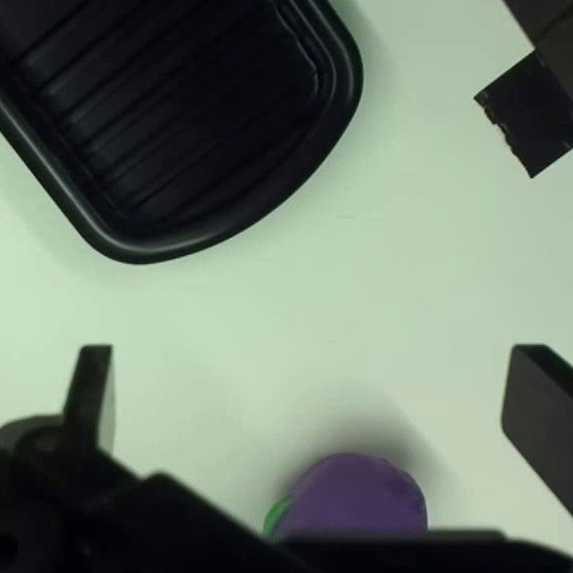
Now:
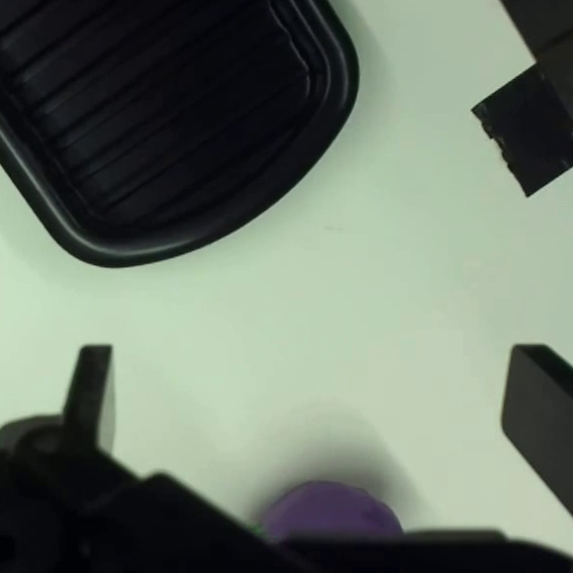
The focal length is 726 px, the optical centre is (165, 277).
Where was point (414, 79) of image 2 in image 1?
[417, 71]
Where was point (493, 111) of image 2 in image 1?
[494, 98]
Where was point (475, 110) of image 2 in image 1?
[478, 98]
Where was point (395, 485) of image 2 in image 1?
[419, 457]
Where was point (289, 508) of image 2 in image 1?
[314, 481]
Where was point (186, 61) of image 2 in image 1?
[200, 67]
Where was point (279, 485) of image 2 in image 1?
[306, 459]
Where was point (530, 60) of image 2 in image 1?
[529, 48]
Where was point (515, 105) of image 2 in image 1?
[515, 91]
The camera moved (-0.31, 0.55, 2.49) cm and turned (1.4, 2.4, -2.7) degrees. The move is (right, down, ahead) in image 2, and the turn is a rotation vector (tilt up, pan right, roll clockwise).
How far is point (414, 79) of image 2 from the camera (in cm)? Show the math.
Match in image 1: (417, 71)
Lens distortion: small
Corrected for the turn = (417, 71) rotated by (-1.4, -2.4, 2.7) degrees = (391, 104)
Shift in y = 104 - 79 = 25 px
Pixels from centre = 104 - 277 = -173 px
Depth = (focal length * move down - pixels from centre * move ahead) / shift = (726 * 0.55 - (-173) * 2.49) / 25 = (399.3 - (-430.77)) / 25 = 830.07 / 25 = 33.2 cm
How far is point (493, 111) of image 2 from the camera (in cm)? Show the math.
Match in image 1: (494, 98)
Lens distortion: small
Corrected for the turn = (494, 98) rotated by (-1.4, -2.4, 2.7) degrees = (464, 134)
Shift in x = 464 - 493 = -29 px
Pixels from centre = 464 - 165 = 299 px
Depth = (focal length * move right - pixels from centre * move ahead) / shift = (726 * (-0.31) - 299 * 2.49) / (-29) = (-225.06 - 744.51) / (-29) = -969.57 / (-29) = 33.4 cm
